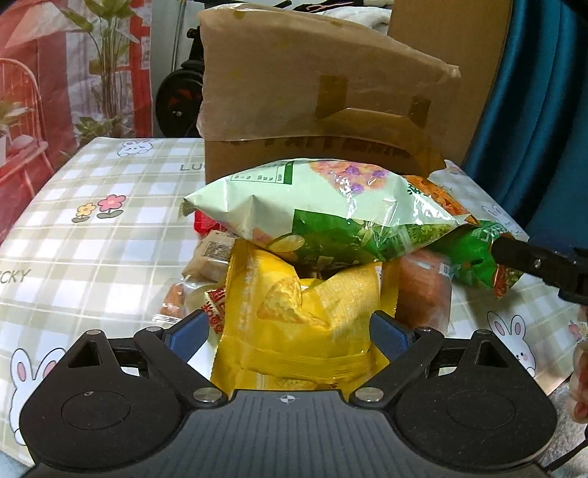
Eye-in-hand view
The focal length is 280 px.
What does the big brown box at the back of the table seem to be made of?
Cardboard
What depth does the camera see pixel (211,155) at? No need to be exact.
10 inches
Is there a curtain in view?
Yes, a blue curtain hangs on the right side.
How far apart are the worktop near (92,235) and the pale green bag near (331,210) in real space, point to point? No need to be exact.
11 inches
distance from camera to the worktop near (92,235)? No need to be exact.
10 inches
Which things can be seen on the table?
Several snack packets and a brown box
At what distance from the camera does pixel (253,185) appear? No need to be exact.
6 inches
